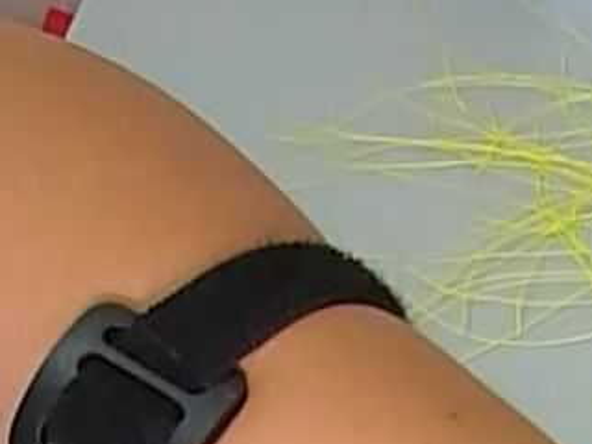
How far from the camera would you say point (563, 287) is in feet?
1.017

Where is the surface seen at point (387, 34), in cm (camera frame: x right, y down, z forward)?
(4.6, -9.2, 53.0)

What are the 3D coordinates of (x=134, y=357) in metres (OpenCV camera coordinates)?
(-0.029, 0.025, 0.199)

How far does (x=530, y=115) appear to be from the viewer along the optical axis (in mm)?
383

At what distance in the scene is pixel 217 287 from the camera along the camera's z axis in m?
0.208

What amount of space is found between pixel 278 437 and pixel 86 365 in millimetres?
39

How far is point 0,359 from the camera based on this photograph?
0.212 metres

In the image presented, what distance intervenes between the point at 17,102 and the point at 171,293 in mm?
67

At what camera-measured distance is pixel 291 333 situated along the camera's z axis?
19.9 cm

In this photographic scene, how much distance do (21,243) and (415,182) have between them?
0.593 ft

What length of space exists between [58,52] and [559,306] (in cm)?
15.2

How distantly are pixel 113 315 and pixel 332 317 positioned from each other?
0.041 metres

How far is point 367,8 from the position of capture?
0.533 metres

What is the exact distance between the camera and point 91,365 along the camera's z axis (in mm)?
199

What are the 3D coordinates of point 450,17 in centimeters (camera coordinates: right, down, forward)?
(7.8, -10.2, 53.4)

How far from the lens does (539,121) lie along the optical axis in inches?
14.94

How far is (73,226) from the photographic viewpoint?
216 millimetres
